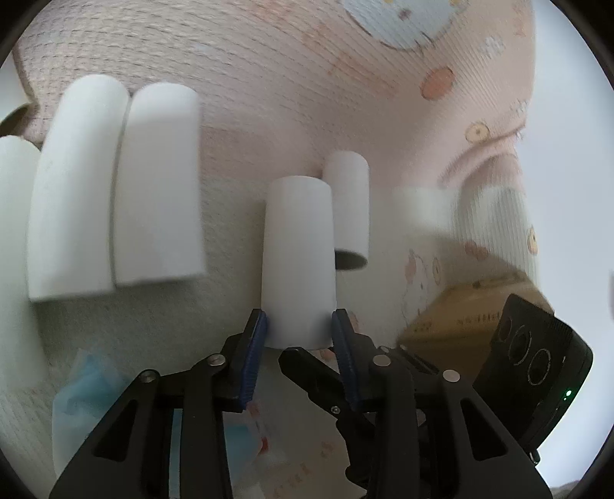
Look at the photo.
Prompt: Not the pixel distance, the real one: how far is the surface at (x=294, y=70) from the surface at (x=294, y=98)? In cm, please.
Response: roughly 3 centimetres

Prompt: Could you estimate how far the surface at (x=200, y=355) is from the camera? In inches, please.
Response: Close to 5 inches.

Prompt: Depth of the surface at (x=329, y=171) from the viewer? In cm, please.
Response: Looks like 18 centimetres.

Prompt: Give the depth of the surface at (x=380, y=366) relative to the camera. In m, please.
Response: It's 0.07 metres away.

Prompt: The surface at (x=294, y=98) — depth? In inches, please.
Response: Estimated at 7 inches.

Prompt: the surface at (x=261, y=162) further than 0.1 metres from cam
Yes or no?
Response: yes

